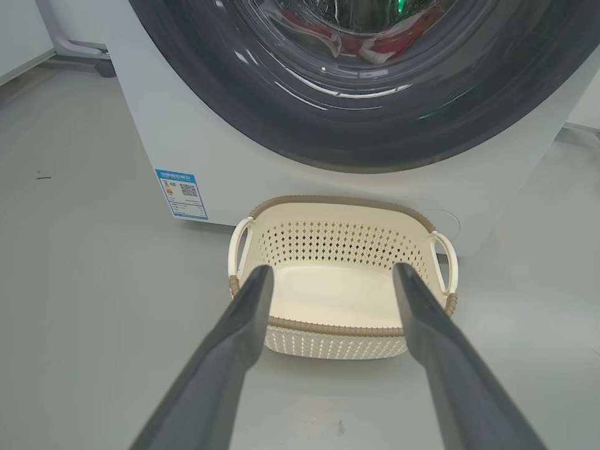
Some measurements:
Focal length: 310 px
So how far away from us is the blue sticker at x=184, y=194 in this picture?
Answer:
53 centimeters
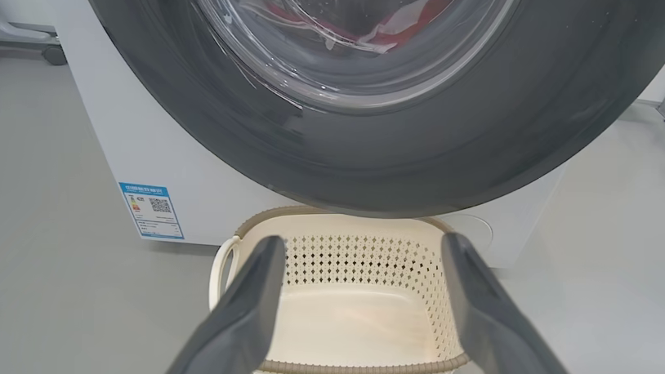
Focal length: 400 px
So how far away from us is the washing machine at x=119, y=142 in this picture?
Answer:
49 centimeters
